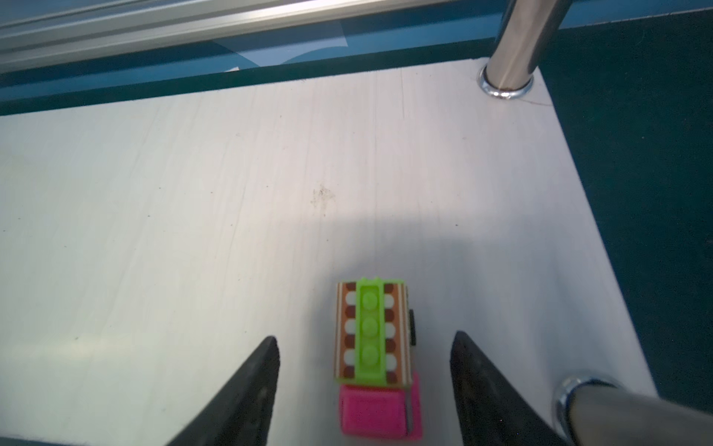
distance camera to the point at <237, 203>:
0.147 m
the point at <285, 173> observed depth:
0.150 m
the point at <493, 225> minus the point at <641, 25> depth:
-0.110 m
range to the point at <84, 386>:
0.120 m
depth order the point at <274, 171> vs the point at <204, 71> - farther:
the point at <204, 71>
